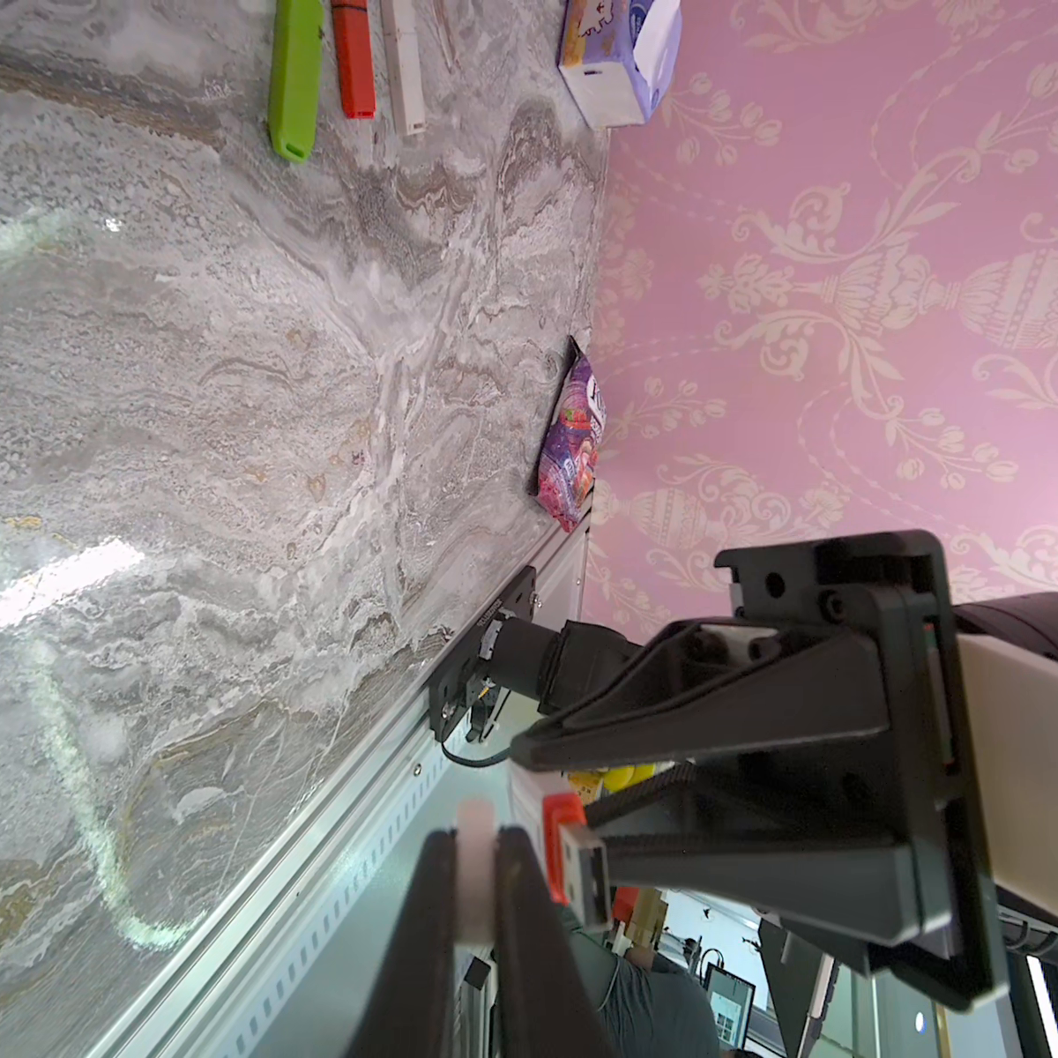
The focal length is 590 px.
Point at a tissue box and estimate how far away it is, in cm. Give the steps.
Location: (622, 34)
Opposite edges: (559, 64), (674, 64)
Apparent size = 674 − 559 = 115 px
True size ≈ 9.1 cm
Distance from the camera = focal length × true size / apparent size = 590 × 9.1 / 115 = 46.7 cm
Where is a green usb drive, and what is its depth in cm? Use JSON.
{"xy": [304, 41], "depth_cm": 23.9}
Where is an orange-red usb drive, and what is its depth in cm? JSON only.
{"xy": [357, 90], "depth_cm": 27.1}
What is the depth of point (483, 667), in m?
0.544
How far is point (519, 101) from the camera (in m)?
0.418
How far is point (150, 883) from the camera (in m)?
0.272
